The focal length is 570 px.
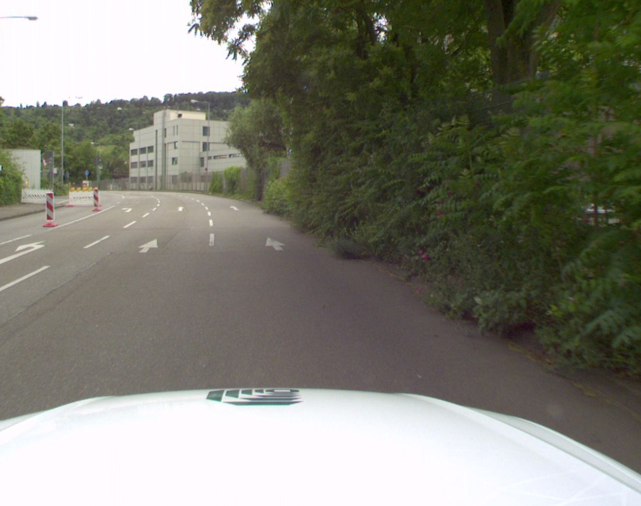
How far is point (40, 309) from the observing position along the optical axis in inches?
267

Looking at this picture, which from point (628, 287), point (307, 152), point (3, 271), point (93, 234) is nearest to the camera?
point (628, 287)

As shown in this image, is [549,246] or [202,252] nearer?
[549,246]

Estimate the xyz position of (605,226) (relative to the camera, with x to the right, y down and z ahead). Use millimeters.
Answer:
(2215, -238, 4856)

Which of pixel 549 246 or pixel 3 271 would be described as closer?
pixel 549 246

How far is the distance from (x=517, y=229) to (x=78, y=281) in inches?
256

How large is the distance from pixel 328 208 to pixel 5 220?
18250mm

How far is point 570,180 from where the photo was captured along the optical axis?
13.5 feet

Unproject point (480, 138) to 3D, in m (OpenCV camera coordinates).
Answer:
(1.63, -1.20, 6.09)

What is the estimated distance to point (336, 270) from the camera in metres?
10.00

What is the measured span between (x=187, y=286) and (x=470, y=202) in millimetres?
4428

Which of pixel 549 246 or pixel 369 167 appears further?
pixel 369 167

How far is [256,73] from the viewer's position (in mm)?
13865

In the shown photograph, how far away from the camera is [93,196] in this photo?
37.8m

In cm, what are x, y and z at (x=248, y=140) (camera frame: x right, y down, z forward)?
(-484, -723, 3602)

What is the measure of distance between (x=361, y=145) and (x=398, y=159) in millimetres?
2616

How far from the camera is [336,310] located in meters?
6.94

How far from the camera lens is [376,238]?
1014 cm

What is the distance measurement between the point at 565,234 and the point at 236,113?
32.9 meters

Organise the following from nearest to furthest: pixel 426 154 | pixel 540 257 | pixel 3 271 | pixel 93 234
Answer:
1. pixel 540 257
2. pixel 426 154
3. pixel 3 271
4. pixel 93 234

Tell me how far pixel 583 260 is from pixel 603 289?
1.53 ft

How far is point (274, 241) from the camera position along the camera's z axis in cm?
1516

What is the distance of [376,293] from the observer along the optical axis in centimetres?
802
